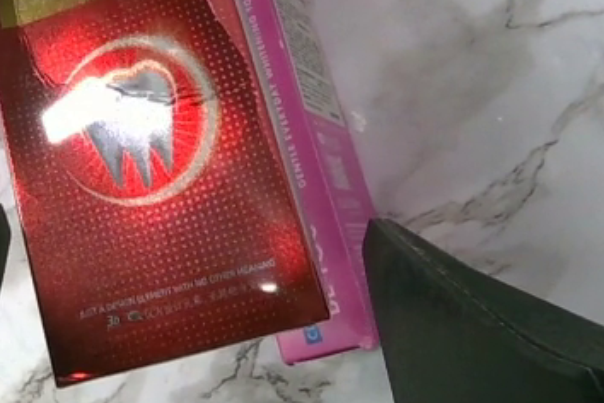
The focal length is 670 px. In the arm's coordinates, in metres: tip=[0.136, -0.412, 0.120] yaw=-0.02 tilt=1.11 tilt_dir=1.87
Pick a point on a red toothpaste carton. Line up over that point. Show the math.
Red toothpaste carton: at (169, 251)
Where the gripper would land: (177, 237)
Error right in the picture ≈ 0.009 m
Error up in the picture ≈ -0.004 m
Picture right, in the arm's axes = (cos(yaw), sin(yaw)) = (cos(-0.02), sin(-0.02)) = (1.000, -0.020)
Picture up, in the arm's axes = (-sin(yaw), cos(yaw)) = (0.020, 1.000)
Move = error right × picture right + error up × picture up = 0.009 × (1.000, -0.020) + (-0.004) × (0.020, 1.000) = (0.009, -0.004) m
Goal = tip + move = (0.136, -0.412) + (0.009, -0.004) = (0.145, -0.416) m
Distance to move = √(0.009² + (-0.004)²) = 0.010 m
Lined up before the move (within 0.02 m)? 0.010 < 0.02, so yes
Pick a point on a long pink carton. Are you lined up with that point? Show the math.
Long pink carton: at (309, 120)
Where the gripper would land: (177, 237)
Error right in the picture ≈ 0.002 m
Error up in the picture ≈ 0.037 m
Picture right, in the arm's axes = (cos(yaw), sin(yaw)) = (cos(-0.02), sin(-0.02)) = (1.000, -0.020)
Picture up, in the arm's axes = (-sin(yaw), cos(yaw)) = (0.020, 1.000)
Move = error right × picture right + error up × picture up = 0.002 × (1.000, -0.020) + 0.037 × (0.020, 1.000) = (0.003, 0.037) m
Goal = tip + move = (0.136, -0.412) + (0.003, 0.037) = (0.139, -0.375) m
Distance to move = √(0.003² + 0.037²) = 0.037 m
Lined up (within 0.02 m)? 0.037 ≥ 0.02, so no
